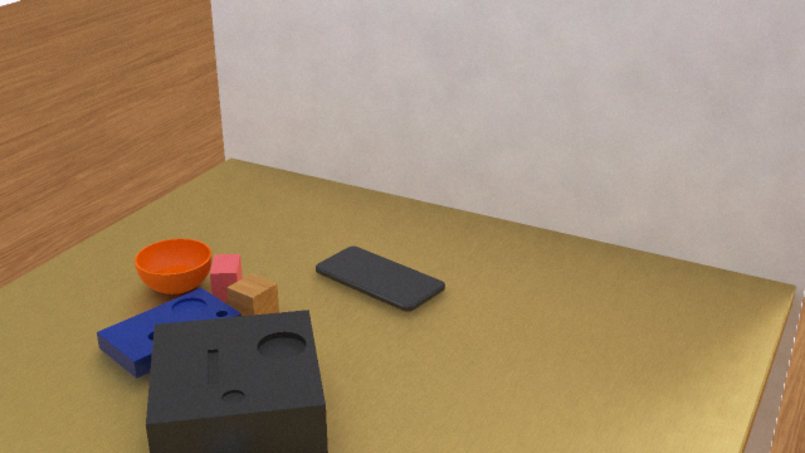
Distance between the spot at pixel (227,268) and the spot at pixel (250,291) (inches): 2.6
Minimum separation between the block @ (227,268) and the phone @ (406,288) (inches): 3.5
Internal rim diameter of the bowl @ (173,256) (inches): 3.4
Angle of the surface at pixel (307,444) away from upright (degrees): 0
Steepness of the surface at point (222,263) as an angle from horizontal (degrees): 0
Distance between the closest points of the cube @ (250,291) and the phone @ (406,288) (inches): 3.7
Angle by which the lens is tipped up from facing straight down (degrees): 63
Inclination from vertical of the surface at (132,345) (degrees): 90
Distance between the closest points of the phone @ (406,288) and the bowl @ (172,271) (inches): 4.9
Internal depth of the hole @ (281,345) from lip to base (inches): 0.3
